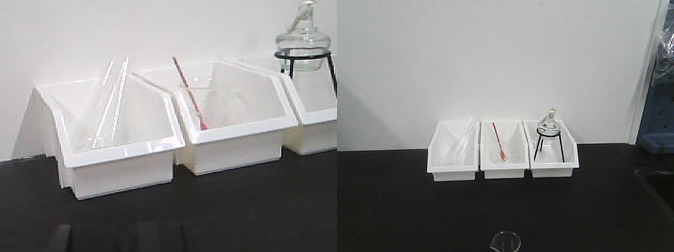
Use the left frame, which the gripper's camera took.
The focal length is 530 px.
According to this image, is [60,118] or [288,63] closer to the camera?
[60,118]

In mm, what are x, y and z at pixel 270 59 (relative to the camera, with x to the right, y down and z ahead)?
(173, -115, 925)

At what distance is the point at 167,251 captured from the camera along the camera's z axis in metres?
0.10

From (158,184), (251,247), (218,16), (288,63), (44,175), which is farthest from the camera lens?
(218,16)

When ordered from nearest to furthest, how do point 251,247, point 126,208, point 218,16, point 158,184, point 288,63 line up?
1. point 251,247
2. point 126,208
3. point 158,184
4. point 288,63
5. point 218,16

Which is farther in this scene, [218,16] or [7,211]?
[218,16]

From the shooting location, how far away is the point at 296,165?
717 millimetres

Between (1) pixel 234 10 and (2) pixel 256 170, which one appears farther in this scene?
(1) pixel 234 10

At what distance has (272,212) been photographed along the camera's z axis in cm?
58.7

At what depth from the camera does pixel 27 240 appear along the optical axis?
21.77 inches

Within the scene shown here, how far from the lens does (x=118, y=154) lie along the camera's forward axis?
62.9cm

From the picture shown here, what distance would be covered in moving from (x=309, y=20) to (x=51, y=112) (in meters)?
0.40

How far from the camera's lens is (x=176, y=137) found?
0.66 meters

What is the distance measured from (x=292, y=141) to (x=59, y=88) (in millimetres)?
354

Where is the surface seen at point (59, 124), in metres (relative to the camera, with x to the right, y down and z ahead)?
(-0.132, -0.002, 0.631)

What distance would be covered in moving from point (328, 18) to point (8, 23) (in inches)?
21.89

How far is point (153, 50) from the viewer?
33.70 inches

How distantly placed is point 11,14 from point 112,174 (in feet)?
0.98

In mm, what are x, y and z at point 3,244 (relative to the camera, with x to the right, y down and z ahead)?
(-173, 126, 545)

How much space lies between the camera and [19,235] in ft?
1.85

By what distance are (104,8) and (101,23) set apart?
0.85 inches

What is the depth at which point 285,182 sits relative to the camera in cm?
66.7

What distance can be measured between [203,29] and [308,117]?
253mm
